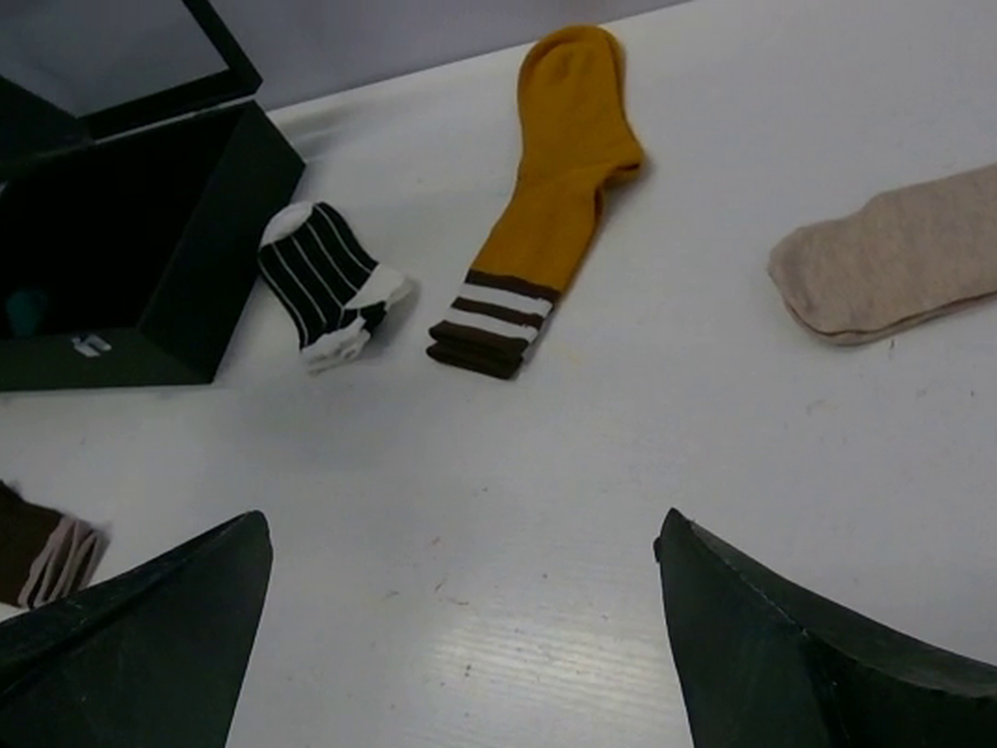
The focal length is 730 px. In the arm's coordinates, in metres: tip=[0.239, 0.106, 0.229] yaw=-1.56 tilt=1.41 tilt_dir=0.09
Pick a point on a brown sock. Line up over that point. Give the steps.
Brown sock: pixel (938, 246)
Where the gripper would land: (698, 711)
Gap right in the picture ≈ 0.151 m
Gap up in the picture ≈ 0.212 m
Picture right, in the arm's axes = (cos(yaw), sin(yaw)) = (cos(-1.56), sin(-1.56)) = (0.011, -1.000)
Picture up, in the arm's axes = (-sin(yaw), cos(yaw)) = (1.000, 0.011)
Move = gap right * picture right + gap up * picture up = 0.151 * (0.011, -1.000) + 0.212 * (1.000, 0.011) = (0.214, -0.149) m
New position = tip + move = (0.239, 0.106) + (0.214, -0.149) = (0.453, -0.043) m
Distance to move = sqrt(0.214^2 + (-0.149)^2) = 0.261 m
Lined up before the move (within 0.02 m)? 0.261 >= 0.02, so no
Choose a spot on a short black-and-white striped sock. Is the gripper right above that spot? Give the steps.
Short black-and-white striped sock: pixel (333, 289)
Where the gripper would land: (698, 711)
Gap right in the picture ≈ -0.233 m
Gap up in the picture ≈ 0.323 m
Picture right, in the arm's axes = (cos(yaw), sin(yaw)) = (cos(-1.56), sin(-1.56)) = (0.011, -1.000)
Picture up, in the arm's axes = (-sin(yaw), cos(yaw)) = (1.000, 0.011)
Move = gap right * picture right + gap up * picture up = -0.233 * (0.011, -1.000) + 0.323 * (1.000, 0.011) = (0.320, 0.237) m
New position = tip + move = (0.239, 0.106) + (0.320, 0.237) = (0.559, 0.343) m
Distance to move = sqrt(0.320^2 + 0.237^2) = 0.398 m
Lined up (within 0.02 m)? 0.398 >= 0.02, so no
